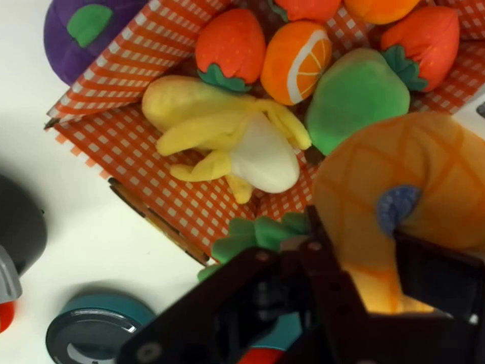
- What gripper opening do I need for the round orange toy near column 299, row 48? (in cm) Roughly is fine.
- 4 centimetres
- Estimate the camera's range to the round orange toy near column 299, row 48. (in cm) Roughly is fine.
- 24 centimetres
